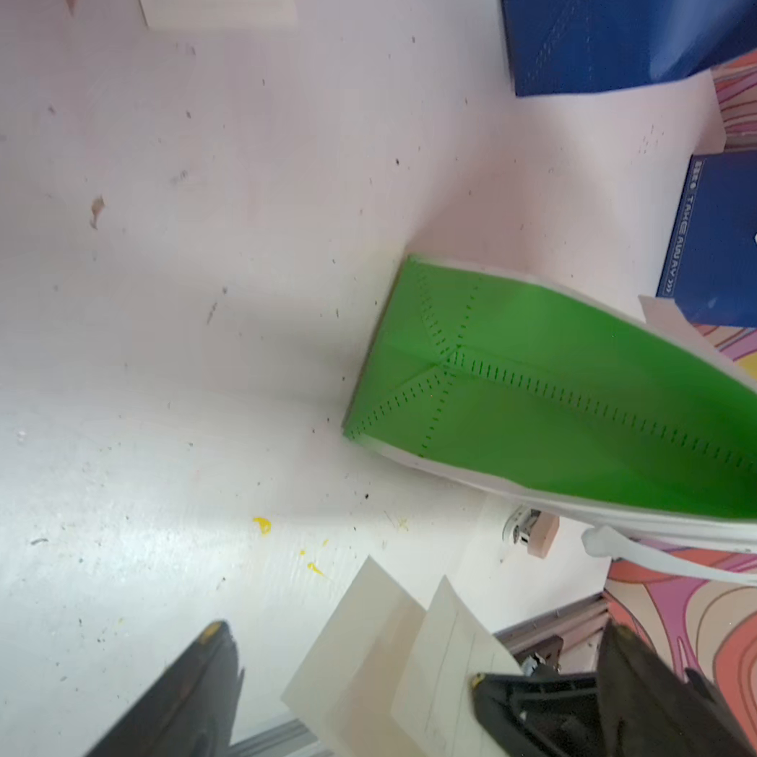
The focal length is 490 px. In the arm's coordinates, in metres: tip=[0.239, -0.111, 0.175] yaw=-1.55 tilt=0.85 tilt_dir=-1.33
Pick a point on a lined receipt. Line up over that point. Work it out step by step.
Lined receipt: at (455, 649)
Spot straight below the gripper: (119, 424)
Error right in the image ≈ 0.061 m
Error up in the image ≈ -0.068 m
Image right, in the arm's axes = (cos(yaw), sin(yaw)) = (cos(-1.55), sin(-1.55)) = (0.021, -1.000)
Image up, in the arm's axes = (-sin(yaw), cos(yaw)) = (1.000, 0.021)
Move = error right × image right + error up × image up = 0.061 × (0.021, -1.000) + (-0.068) × (1.000, 0.021) = (-0.067, -0.062) m
Target = tip + move = (0.239, -0.111) + (-0.067, -0.062) = (0.172, -0.173) m
Distance to move = √((-0.067)² + (-0.062)²) = 0.091 m
Already lined up (within 0.02 m)? 0.091 ≥ 0.02, so no
